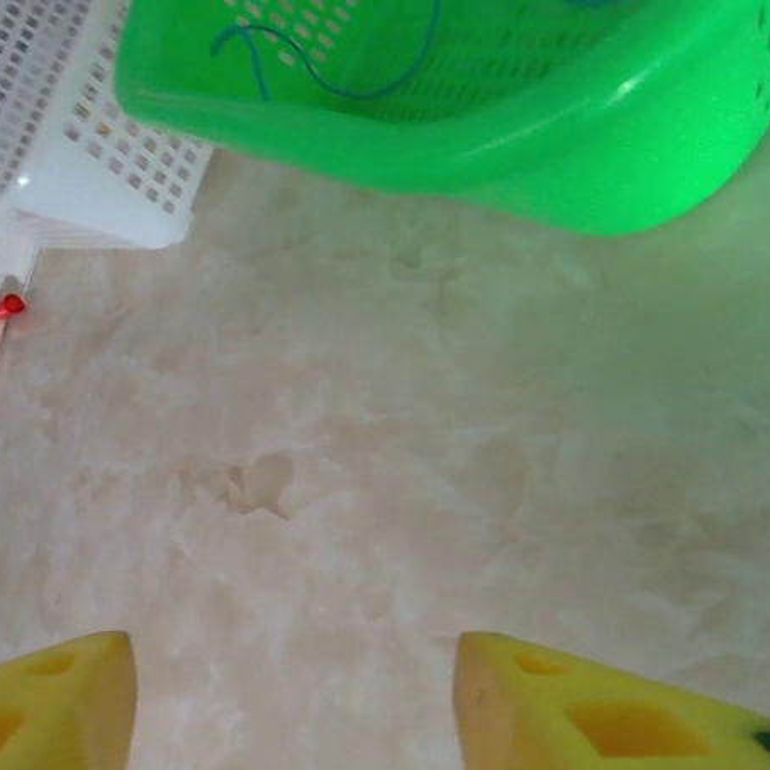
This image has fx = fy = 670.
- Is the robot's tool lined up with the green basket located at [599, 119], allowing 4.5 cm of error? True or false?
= false
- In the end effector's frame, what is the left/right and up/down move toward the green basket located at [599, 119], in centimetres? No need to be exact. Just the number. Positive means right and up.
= 5, 7
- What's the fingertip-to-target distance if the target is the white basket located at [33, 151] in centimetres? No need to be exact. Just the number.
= 27
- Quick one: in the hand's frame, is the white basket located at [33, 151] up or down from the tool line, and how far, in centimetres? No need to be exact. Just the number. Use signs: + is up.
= 5
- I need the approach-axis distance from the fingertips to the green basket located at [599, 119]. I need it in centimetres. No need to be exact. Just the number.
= 6
